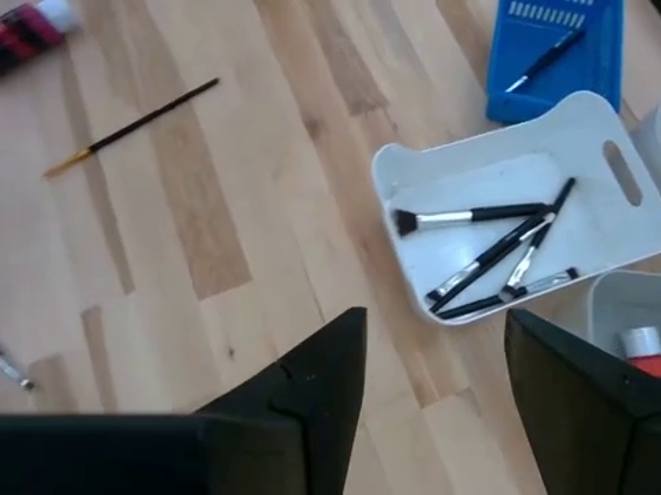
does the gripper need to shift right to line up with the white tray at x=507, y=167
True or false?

True.

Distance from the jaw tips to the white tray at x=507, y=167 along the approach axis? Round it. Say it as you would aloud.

Thirty-one centimetres.

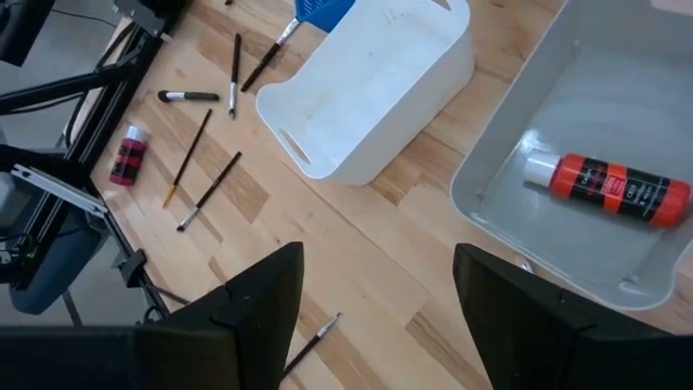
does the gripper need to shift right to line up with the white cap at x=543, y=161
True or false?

True.

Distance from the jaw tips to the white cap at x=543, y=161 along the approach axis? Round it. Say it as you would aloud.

Eighteen centimetres.

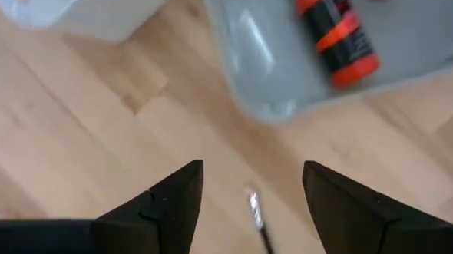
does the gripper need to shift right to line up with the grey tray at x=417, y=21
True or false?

True.

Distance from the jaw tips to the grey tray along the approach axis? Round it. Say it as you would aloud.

Twelve centimetres.

